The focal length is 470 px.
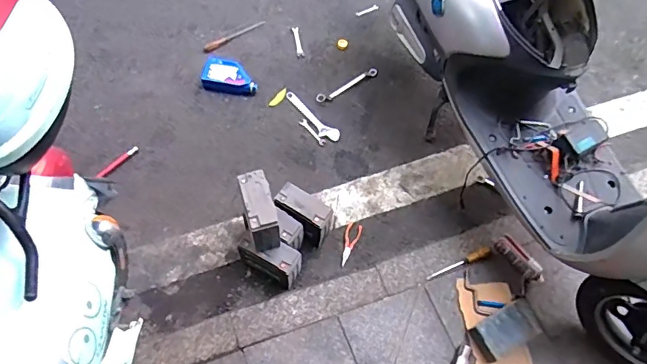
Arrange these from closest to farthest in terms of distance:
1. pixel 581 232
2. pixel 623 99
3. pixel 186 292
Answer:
pixel 581 232, pixel 186 292, pixel 623 99

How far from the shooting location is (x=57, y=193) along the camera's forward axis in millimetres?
943

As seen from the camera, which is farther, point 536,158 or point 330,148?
point 330,148

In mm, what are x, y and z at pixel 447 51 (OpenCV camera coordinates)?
(370, -390, 1405)

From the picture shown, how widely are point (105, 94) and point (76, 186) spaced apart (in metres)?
0.887

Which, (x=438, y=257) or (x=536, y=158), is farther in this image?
(x=438, y=257)

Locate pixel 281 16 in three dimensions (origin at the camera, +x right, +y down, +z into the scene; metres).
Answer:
(-0.181, -0.714, 2.027)

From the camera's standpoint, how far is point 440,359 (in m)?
1.378

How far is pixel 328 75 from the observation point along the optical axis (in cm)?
188.7

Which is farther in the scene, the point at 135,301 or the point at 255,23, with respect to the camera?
the point at 255,23

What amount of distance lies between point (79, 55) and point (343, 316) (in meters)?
1.371

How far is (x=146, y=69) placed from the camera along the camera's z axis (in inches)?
72.33

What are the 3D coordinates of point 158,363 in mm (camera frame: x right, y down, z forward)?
(-451, 497, 1286)

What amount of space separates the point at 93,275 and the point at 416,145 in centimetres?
119.7

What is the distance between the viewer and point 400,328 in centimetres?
141.7

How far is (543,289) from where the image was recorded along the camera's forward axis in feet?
4.922

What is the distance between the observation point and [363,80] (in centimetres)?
187.8

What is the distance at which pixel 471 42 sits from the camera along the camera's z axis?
1.332 m

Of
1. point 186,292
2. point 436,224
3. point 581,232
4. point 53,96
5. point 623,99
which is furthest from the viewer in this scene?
point 623,99

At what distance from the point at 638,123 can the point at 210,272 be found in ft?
5.549

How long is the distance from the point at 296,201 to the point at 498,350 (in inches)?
28.85

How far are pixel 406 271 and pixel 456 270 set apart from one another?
0.161 meters

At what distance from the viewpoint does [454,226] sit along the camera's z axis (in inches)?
63.02
